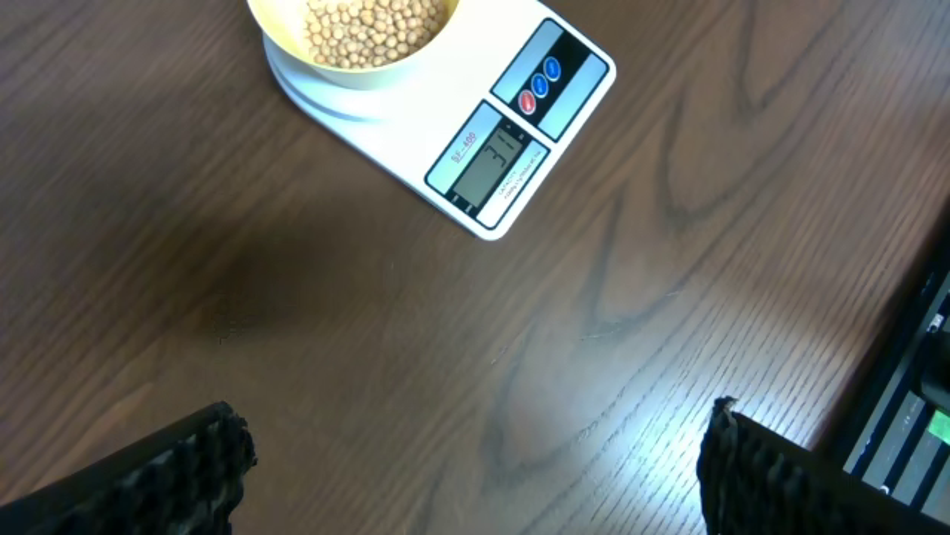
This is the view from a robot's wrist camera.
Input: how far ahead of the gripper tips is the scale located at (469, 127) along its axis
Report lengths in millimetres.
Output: about 248 millimetres
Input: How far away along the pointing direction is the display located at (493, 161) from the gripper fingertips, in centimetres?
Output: about 23.9 centimetres
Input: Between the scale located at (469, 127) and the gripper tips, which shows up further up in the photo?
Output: the scale located at (469, 127)
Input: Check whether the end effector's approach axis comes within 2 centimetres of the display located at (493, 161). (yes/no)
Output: yes
